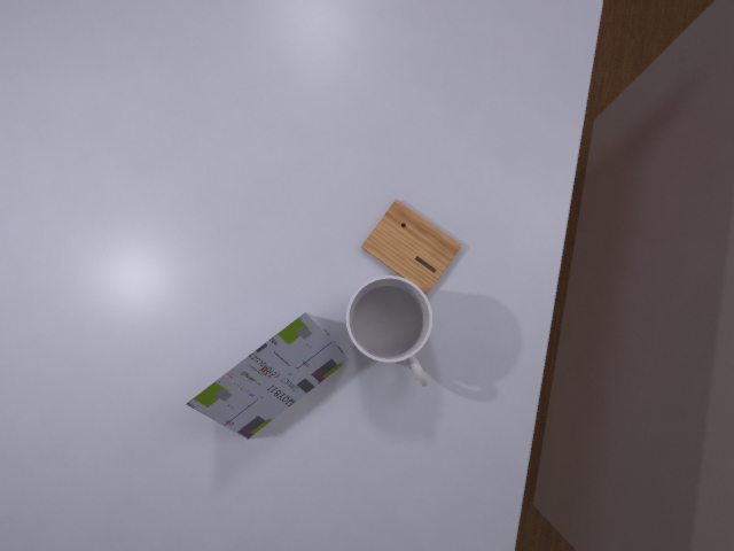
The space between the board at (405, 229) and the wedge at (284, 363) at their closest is 10 cm.
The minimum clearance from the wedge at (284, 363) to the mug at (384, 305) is 2 cm.
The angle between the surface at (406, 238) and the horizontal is 0 deg.
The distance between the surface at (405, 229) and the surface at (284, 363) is 21 cm.
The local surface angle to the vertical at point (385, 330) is 90 deg.
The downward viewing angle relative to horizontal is 83 deg.
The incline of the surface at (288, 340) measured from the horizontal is 55 deg.
